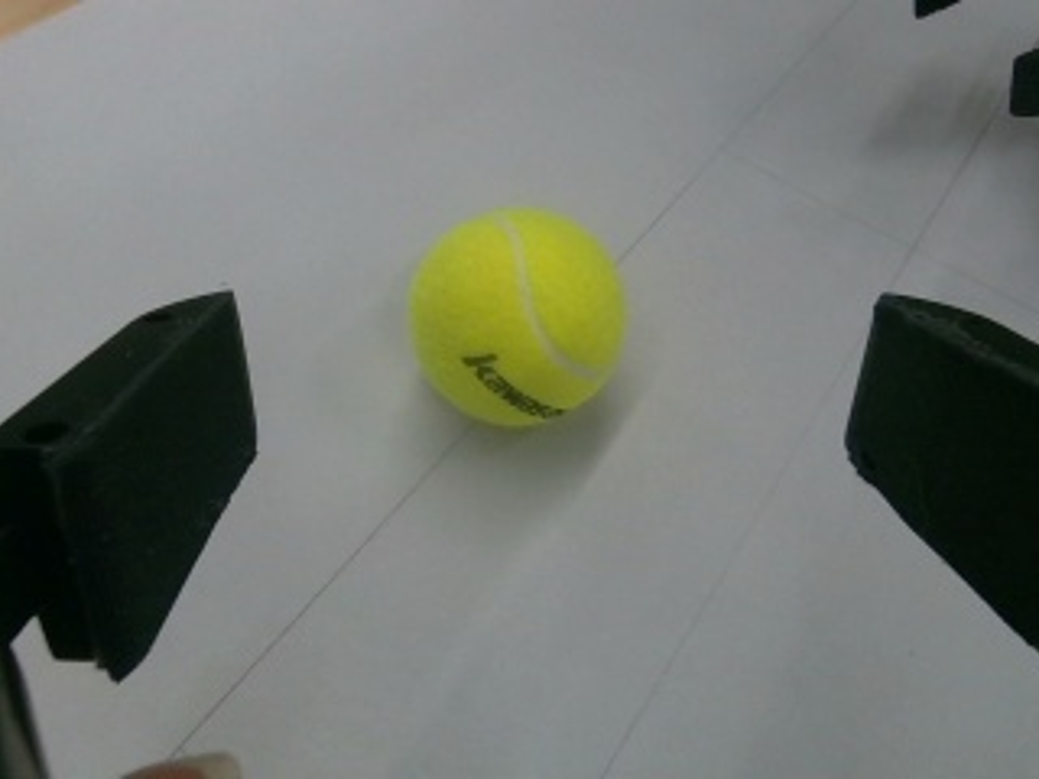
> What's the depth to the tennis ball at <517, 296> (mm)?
191mm.
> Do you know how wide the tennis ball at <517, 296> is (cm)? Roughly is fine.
6cm.
